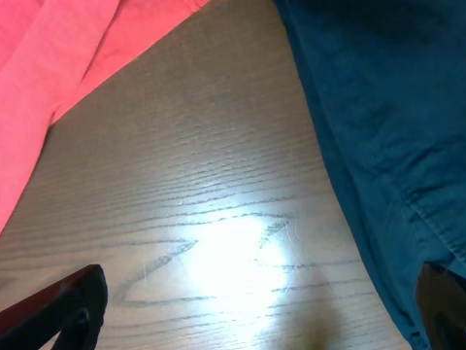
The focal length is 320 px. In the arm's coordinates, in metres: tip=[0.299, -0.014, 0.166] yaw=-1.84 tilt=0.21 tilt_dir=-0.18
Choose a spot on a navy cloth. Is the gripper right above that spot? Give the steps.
Navy cloth: at (437, 76)
Going straight down, the gripper lands at: (263, 168)
Offset right in the picture ≈ 0.125 m
Offset up in the picture ≈ 0.075 m
Picture right, in the arm's axes = (cos(yaw), sin(yaw)) = (cos(-1.84), sin(-1.84)) = (-0.266, -0.964)
Picture up, in the arm's axes = (-sin(yaw), cos(yaw)) = (0.964, -0.266)
Move = offset right × picture right + offset up × picture up = 0.125 × (-0.266, -0.964) + 0.075 × (0.964, -0.266) = (0.039, -0.140) m
Goal = tip + move = (0.299, -0.014) + (0.039, -0.140) = (0.338, -0.154) m
Length of the move = √(0.039² + (-0.140)²) = 0.145 m
Lined up (within 0.02 m)? 0.145 ≥ 0.02, so no
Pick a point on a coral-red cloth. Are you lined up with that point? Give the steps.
Coral-red cloth: at (38, 50)
Going straight down, the gripper lands at: (263, 168)
Offset right in the picture ≈ -0.182 m
Offset up in the picture ≈ 0.096 m
Picture right, in the arm's axes = (cos(yaw), sin(yaw)) = (cos(-1.84), sin(-1.84)) = (-0.266, -0.964)
Picture up, in the arm's axes = (-sin(yaw), cos(yaw)) = (0.964, -0.266)
Move = offset right × picture right + offset up × picture up = -0.182 × (-0.266, -0.964) + 0.096 × (0.964, -0.266) = (0.141, 0.150) m
Goal = tip + move = (0.299, -0.014) + (0.141, 0.150) = (0.440, 0.136) m
Length of the move = √(0.141² + 0.150²) = 0.206 m
Lined up (within 0.02 m)? 0.206 ≥ 0.02, so no
